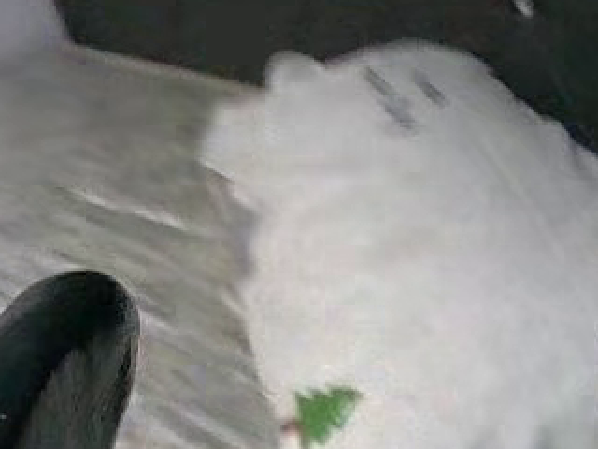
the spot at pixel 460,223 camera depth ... 505 mm
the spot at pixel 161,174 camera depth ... 952 mm
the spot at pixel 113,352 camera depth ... 96 mm
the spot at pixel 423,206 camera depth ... 529 mm
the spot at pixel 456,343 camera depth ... 439 mm
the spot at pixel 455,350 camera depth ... 436 mm
